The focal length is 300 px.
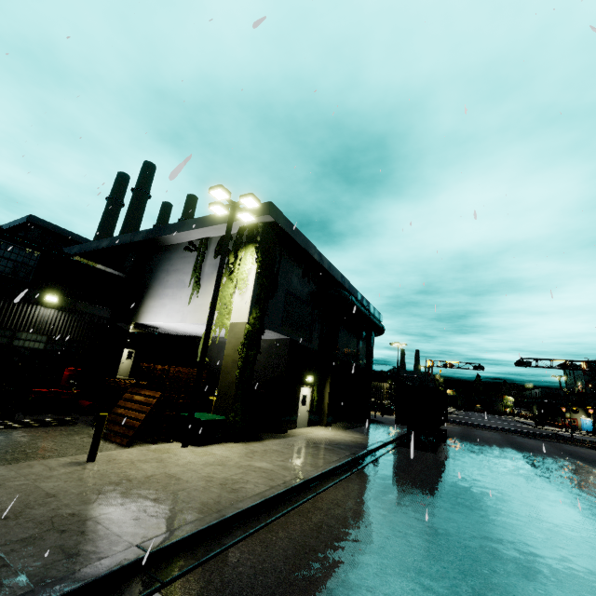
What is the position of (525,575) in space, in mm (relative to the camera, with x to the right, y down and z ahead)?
(4217, 5149, 5520)

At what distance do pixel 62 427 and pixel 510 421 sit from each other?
302 ft

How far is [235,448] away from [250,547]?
620 centimetres

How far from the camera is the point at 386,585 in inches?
187

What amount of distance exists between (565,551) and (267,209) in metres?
14.3

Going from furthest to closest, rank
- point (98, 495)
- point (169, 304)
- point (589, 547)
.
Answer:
1. point (169, 304)
2. point (589, 547)
3. point (98, 495)

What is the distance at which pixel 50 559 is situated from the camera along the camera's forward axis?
3988mm

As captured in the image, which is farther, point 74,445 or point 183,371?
point 183,371

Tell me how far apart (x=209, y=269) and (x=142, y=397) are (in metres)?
7.24

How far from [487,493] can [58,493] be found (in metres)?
12.7

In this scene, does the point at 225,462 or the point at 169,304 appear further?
the point at 169,304

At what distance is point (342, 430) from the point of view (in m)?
19.4

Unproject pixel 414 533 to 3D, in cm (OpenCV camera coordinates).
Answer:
(263, 528, 670)

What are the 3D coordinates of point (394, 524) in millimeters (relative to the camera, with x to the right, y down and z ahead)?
(2263, 5324, 6996)

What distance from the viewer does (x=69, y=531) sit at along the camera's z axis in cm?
467

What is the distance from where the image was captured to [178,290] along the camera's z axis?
16891 millimetres

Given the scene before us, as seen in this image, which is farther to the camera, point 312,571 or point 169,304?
point 169,304

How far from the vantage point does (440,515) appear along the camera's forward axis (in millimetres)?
7906

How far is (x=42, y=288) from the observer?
14.6 meters

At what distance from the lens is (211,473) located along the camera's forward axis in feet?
26.7

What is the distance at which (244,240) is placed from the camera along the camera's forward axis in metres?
15.5

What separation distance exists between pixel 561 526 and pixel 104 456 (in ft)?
42.0

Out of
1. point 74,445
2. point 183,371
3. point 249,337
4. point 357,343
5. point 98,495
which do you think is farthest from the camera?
point 357,343
